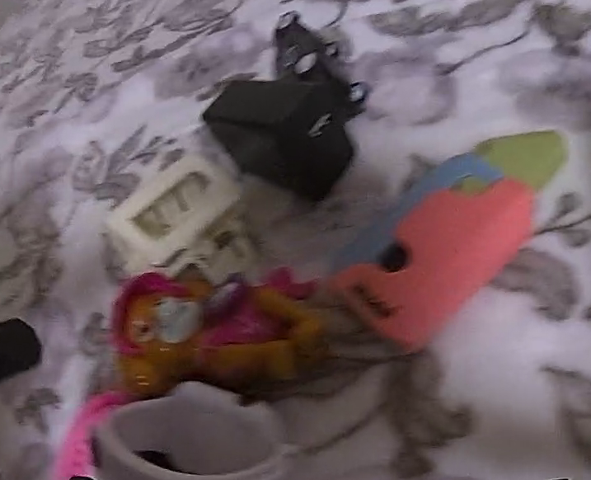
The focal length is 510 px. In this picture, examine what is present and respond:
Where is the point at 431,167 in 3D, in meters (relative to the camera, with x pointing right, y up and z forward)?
(0.052, 0.029, 0.192)

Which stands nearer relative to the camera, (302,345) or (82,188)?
(302,345)

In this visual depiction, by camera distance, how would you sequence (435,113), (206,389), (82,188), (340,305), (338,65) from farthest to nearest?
(82,188) > (338,65) > (435,113) > (340,305) > (206,389)

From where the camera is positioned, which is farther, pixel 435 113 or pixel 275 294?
pixel 435 113

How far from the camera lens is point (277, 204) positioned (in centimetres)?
21.2

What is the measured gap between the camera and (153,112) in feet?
0.954

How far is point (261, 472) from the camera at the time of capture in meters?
0.126

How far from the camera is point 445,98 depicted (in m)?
0.209

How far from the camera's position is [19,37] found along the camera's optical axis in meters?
0.556

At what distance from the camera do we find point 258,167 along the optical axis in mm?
212

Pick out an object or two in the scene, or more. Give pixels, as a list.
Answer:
- grey ring (194, 460)

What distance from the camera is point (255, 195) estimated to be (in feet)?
0.719

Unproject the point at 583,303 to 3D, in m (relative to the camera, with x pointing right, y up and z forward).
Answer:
(0.092, -0.017, 0.142)

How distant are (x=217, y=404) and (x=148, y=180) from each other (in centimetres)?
14.7

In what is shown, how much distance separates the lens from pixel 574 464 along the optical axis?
0.388 feet

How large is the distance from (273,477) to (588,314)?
0.356ft

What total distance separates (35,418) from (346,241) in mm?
163

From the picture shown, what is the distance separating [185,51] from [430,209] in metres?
0.209
